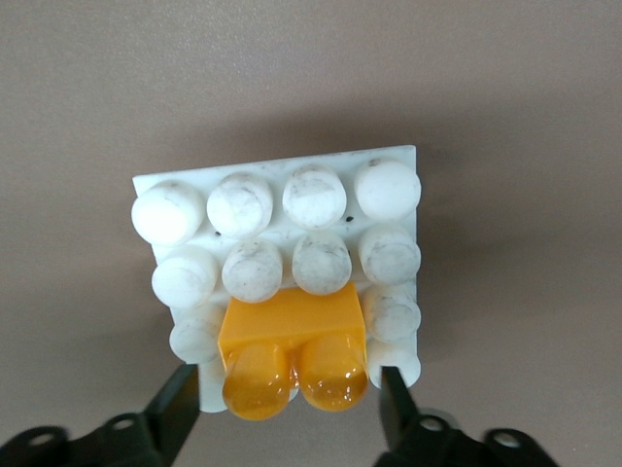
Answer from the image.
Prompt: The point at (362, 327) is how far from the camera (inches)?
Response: 6.2 inches

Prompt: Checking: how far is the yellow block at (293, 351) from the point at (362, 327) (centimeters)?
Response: 3.1 centimeters

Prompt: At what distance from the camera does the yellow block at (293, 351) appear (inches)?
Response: 6.2 inches

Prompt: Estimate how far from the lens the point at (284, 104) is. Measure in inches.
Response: 6.5 inches

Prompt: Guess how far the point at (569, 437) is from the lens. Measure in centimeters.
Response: 25.0 centimeters

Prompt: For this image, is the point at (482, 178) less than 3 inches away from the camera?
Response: no

